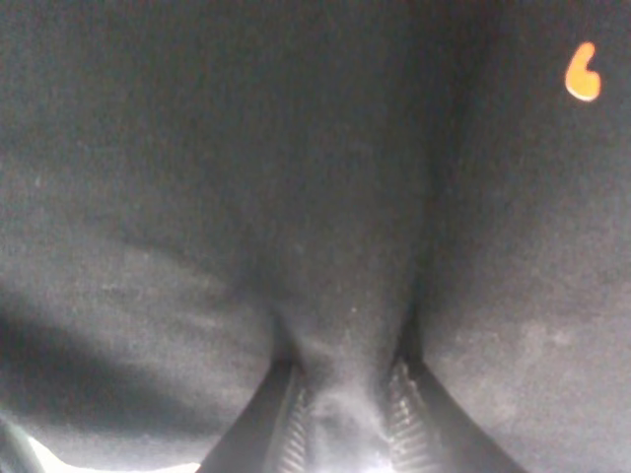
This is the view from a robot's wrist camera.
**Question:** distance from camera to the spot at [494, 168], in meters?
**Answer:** 0.103 m.

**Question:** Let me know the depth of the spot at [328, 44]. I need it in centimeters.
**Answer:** 9.5 cm.

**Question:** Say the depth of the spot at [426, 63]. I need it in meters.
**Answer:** 0.095 m.

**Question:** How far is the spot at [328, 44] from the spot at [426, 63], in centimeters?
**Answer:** 1.6 cm.

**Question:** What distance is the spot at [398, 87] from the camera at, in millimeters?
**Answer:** 97 mm.

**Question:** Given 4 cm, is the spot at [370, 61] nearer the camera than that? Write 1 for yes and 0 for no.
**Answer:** 0

